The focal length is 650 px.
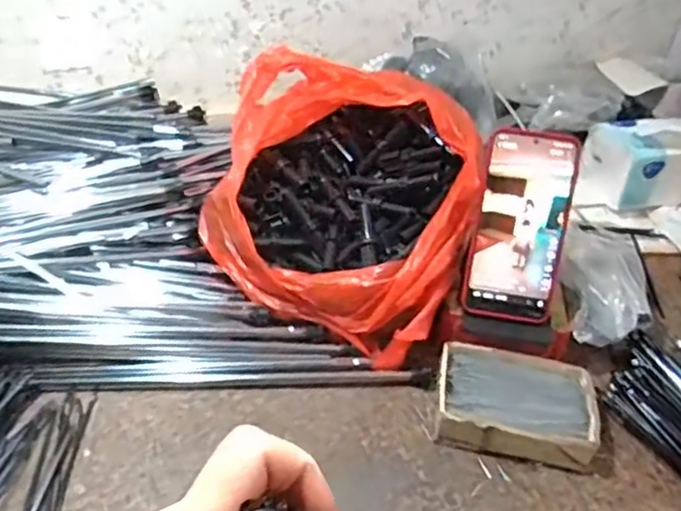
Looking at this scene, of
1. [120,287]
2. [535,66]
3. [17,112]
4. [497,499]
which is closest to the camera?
[497,499]

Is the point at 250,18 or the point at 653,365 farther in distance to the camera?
the point at 250,18

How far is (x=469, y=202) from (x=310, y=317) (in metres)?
0.179

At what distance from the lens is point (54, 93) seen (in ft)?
2.672

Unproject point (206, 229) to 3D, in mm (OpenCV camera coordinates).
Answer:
(-131, -25, 635)

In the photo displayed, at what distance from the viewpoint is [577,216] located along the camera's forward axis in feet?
2.575

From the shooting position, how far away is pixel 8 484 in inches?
18.98

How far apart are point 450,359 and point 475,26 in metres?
0.515

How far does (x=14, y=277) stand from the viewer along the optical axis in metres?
0.588

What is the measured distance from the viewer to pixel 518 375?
0.570 metres

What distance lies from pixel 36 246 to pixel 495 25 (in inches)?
25.44

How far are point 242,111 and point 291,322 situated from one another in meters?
0.214

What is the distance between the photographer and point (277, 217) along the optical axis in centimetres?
62.3

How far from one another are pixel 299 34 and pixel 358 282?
1.347 feet

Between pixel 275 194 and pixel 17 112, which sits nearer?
pixel 275 194

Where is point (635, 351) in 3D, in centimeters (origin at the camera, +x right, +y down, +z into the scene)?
(28.2, 9.2, 62.1)

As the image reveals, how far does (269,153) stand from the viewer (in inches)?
26.40

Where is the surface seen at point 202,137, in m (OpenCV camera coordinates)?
(-0.168, -0.144, 0.794)

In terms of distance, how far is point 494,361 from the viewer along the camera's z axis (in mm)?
578

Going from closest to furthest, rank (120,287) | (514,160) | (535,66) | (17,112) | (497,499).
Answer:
(497,499) < (514,160) < (120,287) < (17,112) < (535,66)

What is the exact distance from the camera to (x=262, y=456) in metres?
0.191

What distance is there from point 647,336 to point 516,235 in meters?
0.179

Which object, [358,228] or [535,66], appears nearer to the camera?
[358,228]
